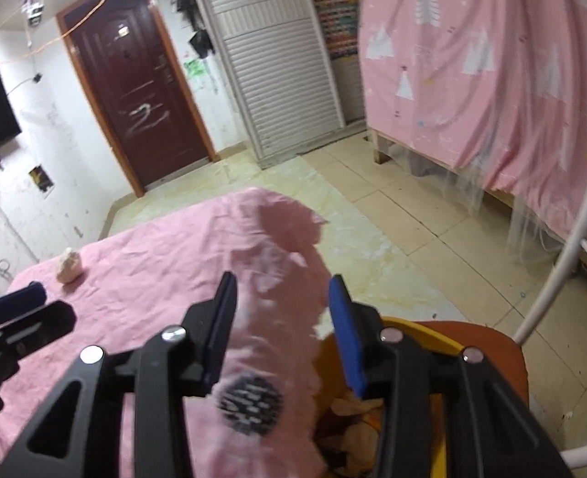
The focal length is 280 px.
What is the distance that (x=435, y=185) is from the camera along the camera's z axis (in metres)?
1.379

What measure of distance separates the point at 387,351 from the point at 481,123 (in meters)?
1.168

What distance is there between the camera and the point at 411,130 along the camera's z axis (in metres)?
1.260

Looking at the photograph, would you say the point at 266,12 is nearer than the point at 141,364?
No

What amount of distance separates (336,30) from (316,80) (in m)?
0.453

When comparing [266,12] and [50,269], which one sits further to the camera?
[266,12]

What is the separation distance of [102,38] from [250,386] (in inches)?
108.60

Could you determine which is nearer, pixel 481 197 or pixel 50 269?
pixel 50 269

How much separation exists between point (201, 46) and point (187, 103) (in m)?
0.779

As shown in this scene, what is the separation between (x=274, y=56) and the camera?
5.386 ft

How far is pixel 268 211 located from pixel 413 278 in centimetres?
89.9

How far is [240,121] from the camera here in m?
1.869

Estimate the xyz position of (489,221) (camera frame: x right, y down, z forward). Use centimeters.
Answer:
(95.4, -6.3, 112.8)

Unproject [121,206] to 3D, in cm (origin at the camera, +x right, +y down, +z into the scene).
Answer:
(-170.2, -29.7, 239.9)

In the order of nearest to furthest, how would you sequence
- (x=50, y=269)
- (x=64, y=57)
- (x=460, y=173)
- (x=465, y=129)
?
(x=50, y=269) → (x=465, y=129) → (x=460, y=173) → (x=64, y=57)

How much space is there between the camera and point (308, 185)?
177.7 cm

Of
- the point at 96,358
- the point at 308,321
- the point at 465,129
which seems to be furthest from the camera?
the point at 465,129

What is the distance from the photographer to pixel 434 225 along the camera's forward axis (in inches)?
48.43

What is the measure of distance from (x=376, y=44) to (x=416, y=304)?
1.285 metres

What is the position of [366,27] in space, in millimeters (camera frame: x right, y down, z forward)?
(420, -1143, 1189)

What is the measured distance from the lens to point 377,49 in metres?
1.198

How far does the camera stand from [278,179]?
1.948 meters

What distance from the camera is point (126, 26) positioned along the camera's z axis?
155.6 centimetres
